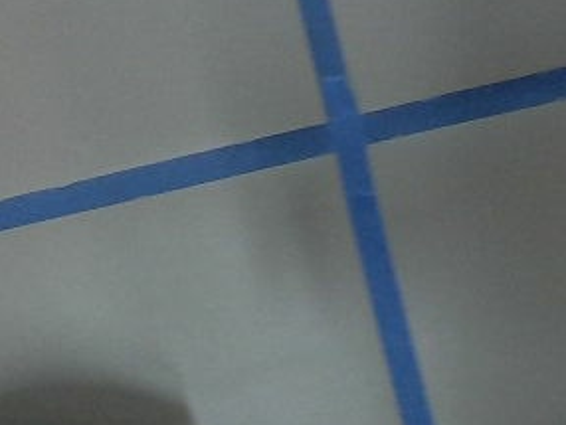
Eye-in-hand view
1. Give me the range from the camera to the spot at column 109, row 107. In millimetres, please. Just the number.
300
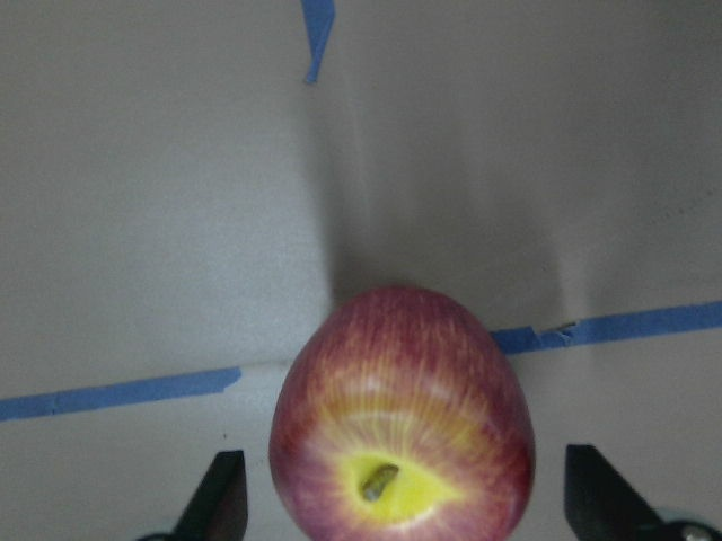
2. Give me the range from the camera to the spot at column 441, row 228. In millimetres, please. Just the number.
178
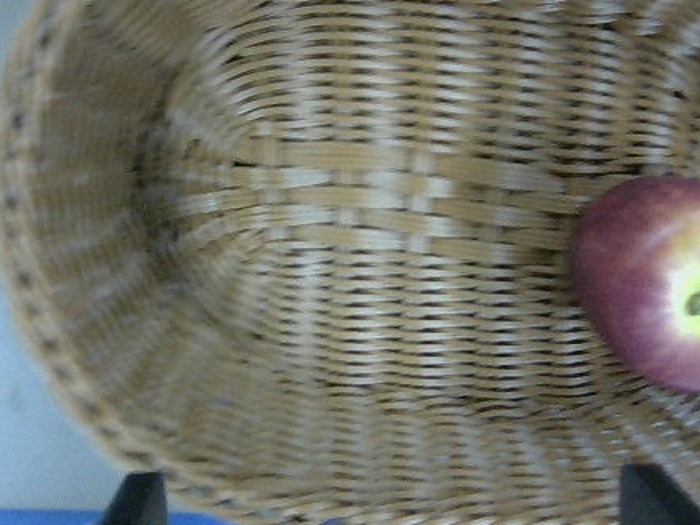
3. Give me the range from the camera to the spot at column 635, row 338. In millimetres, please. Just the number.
257
